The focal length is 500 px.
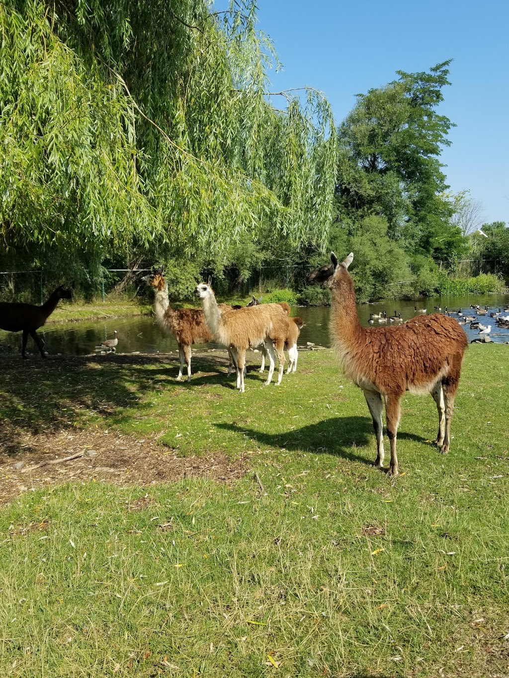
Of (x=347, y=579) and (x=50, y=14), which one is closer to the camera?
(x=347, y=579)

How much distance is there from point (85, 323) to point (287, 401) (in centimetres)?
1788

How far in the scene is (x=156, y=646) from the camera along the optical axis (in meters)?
2.96

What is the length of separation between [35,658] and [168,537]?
1.39 metres

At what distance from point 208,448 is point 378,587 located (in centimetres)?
340

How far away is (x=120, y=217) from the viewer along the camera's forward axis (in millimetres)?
4957

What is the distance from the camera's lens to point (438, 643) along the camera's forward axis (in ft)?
9.49

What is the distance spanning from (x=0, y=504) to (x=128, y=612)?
7.95 ft

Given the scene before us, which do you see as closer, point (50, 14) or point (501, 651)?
point (501, 651)

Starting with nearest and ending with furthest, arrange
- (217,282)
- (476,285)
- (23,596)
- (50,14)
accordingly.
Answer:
1. (23,596)
2. (50,14)
3. (217,282)
4. (476,285)

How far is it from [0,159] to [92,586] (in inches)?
141

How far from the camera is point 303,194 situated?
8.38 meters

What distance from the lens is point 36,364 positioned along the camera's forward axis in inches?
476

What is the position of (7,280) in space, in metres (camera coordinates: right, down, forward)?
(-12.28, -2.91, 24.58)

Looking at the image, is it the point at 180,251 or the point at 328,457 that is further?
the point at 180,251

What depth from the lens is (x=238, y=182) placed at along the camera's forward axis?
6.42 m

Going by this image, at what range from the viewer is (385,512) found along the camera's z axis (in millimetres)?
4391

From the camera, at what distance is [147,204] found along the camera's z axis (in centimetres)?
536

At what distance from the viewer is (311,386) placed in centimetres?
988

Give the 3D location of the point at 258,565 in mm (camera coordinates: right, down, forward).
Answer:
(31, 1682, 3682)

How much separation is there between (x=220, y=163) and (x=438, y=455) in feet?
15.8

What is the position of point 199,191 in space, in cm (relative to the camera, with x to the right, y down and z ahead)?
(-64, -172, 579)

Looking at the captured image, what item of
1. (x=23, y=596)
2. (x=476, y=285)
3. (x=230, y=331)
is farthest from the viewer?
(x=476, y=285)
